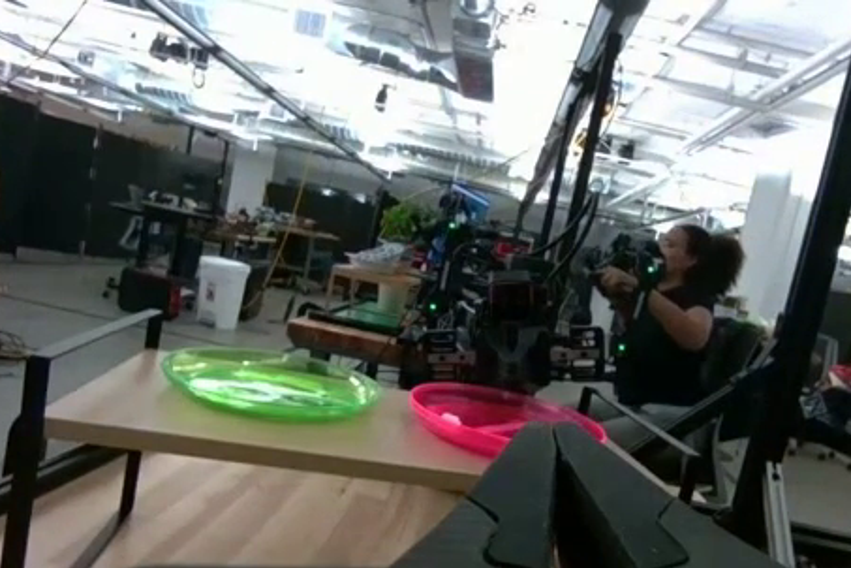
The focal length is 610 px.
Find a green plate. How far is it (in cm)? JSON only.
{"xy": [282, 386], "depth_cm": 45.6}
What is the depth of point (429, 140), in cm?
466.1
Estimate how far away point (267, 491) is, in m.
0.638
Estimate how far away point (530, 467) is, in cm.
8.3
